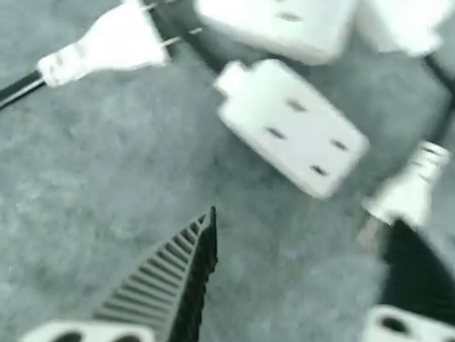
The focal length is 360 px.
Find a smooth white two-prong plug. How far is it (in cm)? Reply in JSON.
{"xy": [404, 196], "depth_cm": 14.8}
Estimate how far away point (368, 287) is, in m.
0.167
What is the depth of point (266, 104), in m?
0.124
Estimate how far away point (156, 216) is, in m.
0.138
